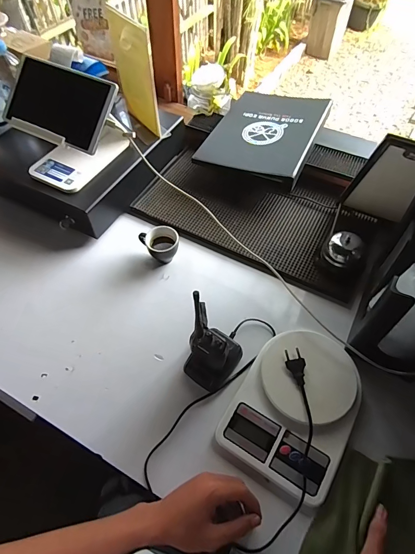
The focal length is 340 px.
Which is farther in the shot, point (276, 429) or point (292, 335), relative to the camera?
point (292, 335)

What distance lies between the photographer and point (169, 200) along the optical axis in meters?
0.775

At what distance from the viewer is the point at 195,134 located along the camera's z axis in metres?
0.877

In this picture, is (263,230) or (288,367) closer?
(288,367)

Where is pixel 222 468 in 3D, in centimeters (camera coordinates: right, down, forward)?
(2.2, 27.4, 48.5)

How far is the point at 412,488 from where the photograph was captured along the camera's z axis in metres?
0.500

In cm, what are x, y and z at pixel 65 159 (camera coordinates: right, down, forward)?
(-29.6, -24.4, 70.4)

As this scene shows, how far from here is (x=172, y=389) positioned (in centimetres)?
54.1

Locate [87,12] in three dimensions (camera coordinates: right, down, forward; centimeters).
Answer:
(-35.0, -76.8, 98.3)

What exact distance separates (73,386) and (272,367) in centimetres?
31.7

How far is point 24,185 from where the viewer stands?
2.629 feet

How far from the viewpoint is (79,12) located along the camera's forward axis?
3.226ft

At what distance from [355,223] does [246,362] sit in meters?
0.390

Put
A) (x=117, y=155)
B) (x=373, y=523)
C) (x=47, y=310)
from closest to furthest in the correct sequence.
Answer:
1. (x=373, y=523)
2. (x=47, y=310)
3. (x=117, y=155)

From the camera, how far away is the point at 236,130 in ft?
2.659

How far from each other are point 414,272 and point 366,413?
23.2 centimetres

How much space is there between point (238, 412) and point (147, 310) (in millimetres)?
240

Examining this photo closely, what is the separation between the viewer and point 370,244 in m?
0.689

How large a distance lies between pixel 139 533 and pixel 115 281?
1.301 ft

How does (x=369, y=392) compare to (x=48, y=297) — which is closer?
(x=369, y=392)

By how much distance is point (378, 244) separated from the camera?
682mm

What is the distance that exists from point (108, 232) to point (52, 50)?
42.1cm

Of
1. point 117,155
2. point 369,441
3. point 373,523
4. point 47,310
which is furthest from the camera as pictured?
point 117,155
